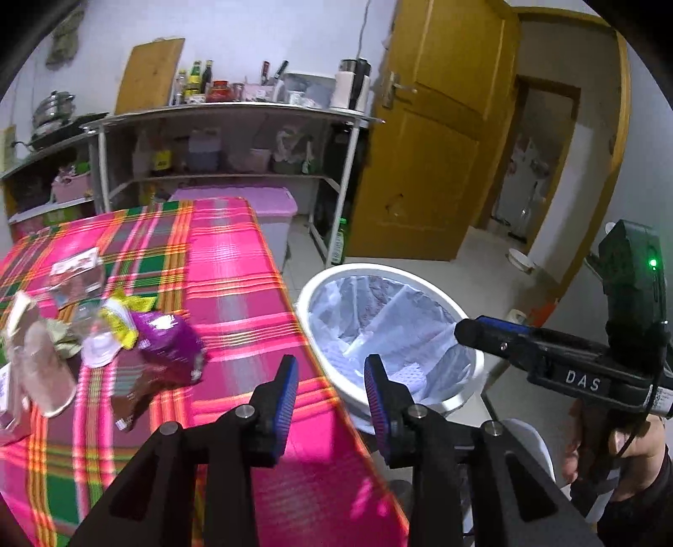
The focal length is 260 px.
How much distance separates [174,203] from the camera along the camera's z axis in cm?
40.0

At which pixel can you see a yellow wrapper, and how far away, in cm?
[122,320], 16.6 cm

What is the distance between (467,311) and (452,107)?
106.4cm

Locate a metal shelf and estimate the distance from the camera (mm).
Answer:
[234, 107], 676 mm

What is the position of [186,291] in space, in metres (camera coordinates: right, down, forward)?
(-0.151, -0.003, 0.234)

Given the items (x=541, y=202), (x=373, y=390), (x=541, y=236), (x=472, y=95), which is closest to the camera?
(x=373, y=390)

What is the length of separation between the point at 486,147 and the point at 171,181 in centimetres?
171.5

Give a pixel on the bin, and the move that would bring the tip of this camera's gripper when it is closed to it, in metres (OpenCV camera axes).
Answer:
[332, 286], offset (-0.001, -0.045, 0.228)

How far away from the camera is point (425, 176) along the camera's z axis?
1182 mm

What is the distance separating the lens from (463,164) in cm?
117.5

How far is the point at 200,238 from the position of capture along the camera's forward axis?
1.048 feet

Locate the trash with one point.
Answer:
(105, 337)

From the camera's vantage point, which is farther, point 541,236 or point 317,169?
point 541,236

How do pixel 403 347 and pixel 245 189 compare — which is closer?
pixel 403 347

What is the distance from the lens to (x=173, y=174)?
95.1 centimetres

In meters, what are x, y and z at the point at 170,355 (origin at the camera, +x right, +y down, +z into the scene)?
(-0.100, 0.037, 0.133)

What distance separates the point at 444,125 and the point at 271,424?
4.611 feet

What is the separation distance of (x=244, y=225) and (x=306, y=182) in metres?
1.114

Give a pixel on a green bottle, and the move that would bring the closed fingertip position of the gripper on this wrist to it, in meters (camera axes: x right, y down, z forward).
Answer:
(339,244), offset (0.027, -0.270, 1.080)

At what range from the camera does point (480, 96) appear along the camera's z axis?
0.902 m

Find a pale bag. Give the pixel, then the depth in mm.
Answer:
(379, 324), 429 mm

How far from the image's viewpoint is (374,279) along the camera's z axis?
39.6cm

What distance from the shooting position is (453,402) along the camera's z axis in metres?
0.224
